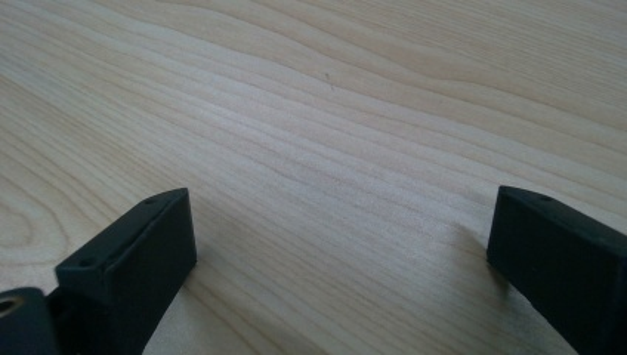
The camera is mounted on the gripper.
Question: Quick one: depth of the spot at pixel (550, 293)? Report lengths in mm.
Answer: ~66mm

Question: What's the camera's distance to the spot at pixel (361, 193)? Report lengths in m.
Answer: ~0.106m

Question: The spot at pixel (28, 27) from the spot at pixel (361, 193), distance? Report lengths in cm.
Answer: ~16.7cm

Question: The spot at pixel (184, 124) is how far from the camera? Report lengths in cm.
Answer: ~11.9cm

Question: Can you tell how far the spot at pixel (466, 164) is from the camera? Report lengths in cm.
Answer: ~11.1cm

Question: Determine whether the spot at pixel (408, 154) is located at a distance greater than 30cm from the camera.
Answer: No

